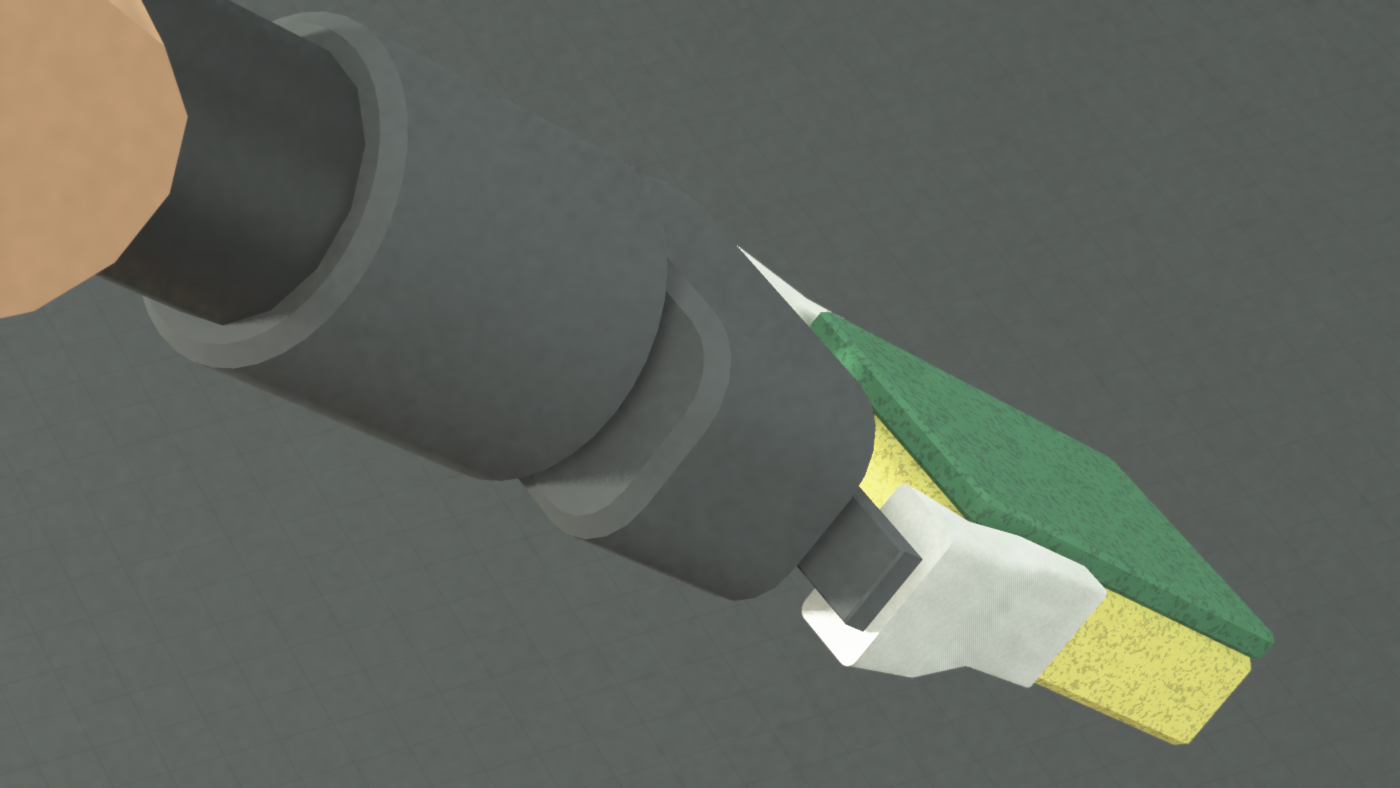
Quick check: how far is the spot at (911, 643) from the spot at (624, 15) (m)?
0.81m
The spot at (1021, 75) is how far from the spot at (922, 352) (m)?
0.16m
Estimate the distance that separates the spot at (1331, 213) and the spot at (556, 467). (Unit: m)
0.79m
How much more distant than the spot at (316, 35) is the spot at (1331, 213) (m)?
0.79m
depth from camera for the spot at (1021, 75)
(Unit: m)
1.51m
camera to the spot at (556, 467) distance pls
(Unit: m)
0.71m
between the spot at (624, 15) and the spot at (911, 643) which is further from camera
The spot at (624, 15)
